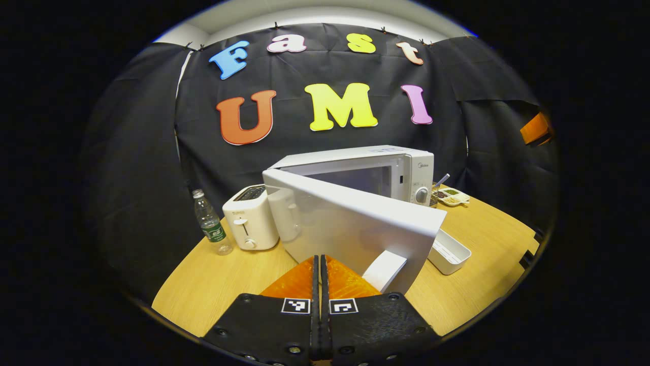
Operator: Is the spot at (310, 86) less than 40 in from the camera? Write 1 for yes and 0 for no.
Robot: 1
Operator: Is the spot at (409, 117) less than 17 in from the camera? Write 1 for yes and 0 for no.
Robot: 0
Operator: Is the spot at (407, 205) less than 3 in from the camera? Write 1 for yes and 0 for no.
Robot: 0
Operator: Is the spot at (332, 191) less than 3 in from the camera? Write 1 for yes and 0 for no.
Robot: 0
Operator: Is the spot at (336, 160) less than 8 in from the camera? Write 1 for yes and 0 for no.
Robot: 0
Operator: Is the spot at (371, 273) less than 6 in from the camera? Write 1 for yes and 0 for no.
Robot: 1
